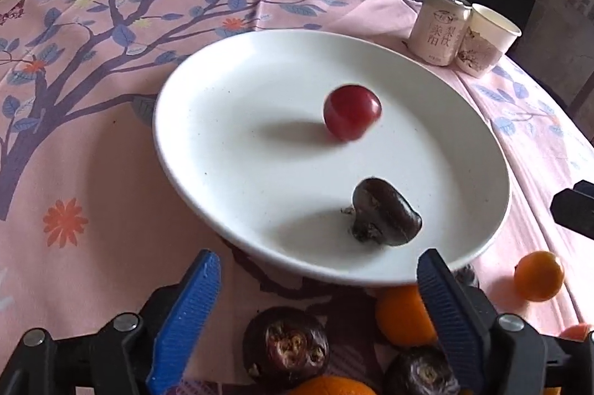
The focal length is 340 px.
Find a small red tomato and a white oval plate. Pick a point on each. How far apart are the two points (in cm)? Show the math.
Small red tomato: pixel (351, 110), depth ≈ 23.0 cm
White oval plate: pixel (246, 148), depth ≈ 23.0 cm
Gap in the image plane ≈ 7.6 cm
Depth gap = 23.0 − 23.0 = 0.0 cm
Distance = √(gap in the image plane² + depth gap²) = √(7.6² + 0.0²) = 7.6 cm
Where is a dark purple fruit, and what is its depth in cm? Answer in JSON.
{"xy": [283, 343], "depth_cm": 13.6}
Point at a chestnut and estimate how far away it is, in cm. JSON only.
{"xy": [384, 216], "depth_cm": 17.2}
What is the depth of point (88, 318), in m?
0.13
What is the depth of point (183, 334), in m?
0.08
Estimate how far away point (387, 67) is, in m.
0.32
